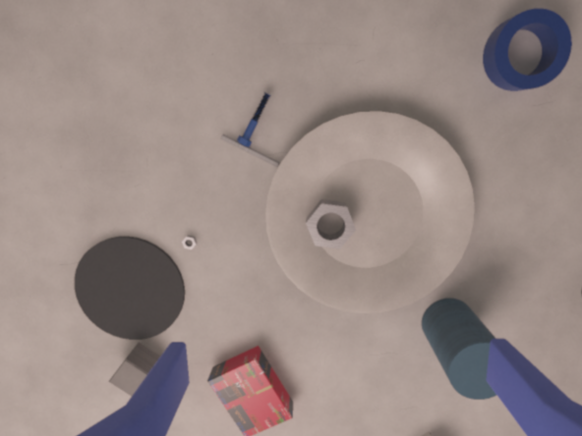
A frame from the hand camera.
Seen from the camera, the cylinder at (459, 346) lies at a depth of 10 inches.
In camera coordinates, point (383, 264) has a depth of 12 inches.
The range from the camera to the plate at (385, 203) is 12 inches.
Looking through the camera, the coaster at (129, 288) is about 13 inches away.
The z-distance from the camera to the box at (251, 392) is 13 inches.
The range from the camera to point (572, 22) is 11 inches.
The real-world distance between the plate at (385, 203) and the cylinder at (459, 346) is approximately 4 inches.
